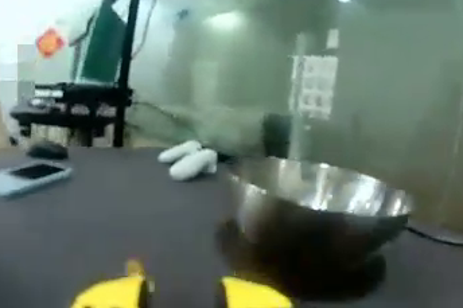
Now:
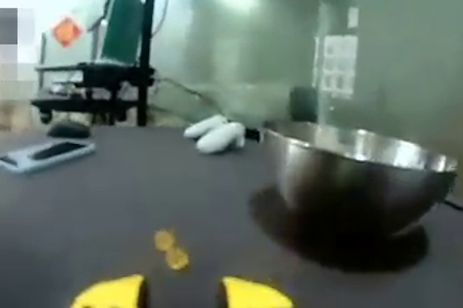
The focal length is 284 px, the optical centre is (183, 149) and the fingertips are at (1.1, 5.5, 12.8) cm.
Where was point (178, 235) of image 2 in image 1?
[145, 265]
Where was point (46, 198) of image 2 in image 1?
[27, 224]
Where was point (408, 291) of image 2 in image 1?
out of view
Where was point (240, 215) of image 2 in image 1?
[207, 245]
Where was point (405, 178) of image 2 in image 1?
[357, 223]
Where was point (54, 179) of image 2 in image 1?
[35, 203]
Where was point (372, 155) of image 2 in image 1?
[331, 192]
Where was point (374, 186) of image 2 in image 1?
[326, 230]
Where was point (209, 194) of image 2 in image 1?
[178, 224]
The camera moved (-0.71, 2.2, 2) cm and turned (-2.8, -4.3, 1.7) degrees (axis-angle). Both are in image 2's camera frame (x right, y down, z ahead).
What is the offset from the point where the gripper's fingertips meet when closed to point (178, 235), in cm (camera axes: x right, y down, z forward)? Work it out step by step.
Match in image 1: (145, 265)
Lens distortion: too large to triangulate
Depth by eye ≈ 23.1 cm
Right of the camera ≈ -0.4 cm
Down from the camera ≈ 7.2 cm
Offset = (right, down, depth) − fingertips = (-0.4, 7.2, 23.1) − (1.1, 5.5, 12.8) = (-1.5, 1.7, 10.3) cm
Between the fingers? no
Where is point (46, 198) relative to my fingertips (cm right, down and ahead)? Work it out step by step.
Match in image 1: (27, 224)
Lens distortion: too large to triangulate
Depth by eye ≈ 27.1 cm
Right of the camera ≈ -14.4 cm
Down from the camera ≈ 5.1 cm
Offset = (right, down, depth) − fingertips = (-14.4, 5.1, 27.1) − (1.1, 5.5, 12.8) = (-15.5, -0.4, 14.3) cm
Between the fingers? no
